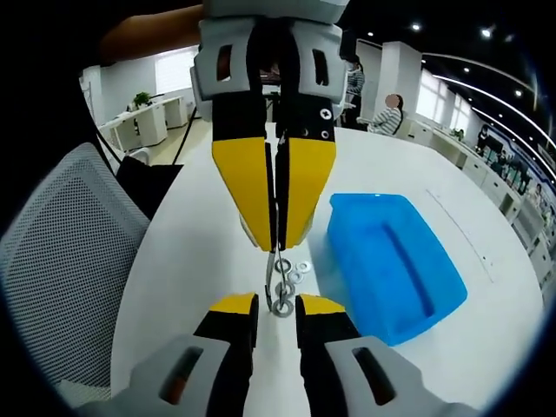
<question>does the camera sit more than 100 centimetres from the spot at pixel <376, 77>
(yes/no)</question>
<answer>Yes</answer>
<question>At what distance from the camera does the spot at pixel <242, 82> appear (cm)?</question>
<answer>I'd say 6.3 centimetres.</answer>
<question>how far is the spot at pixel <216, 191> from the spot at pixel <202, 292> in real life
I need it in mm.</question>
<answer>About 172 millimetres, straight-line.</answer>
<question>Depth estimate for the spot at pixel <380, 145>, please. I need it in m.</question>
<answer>0.560 metres, roughly.</answer>
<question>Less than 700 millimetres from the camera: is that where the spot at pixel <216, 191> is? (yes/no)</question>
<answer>Yes</answer>
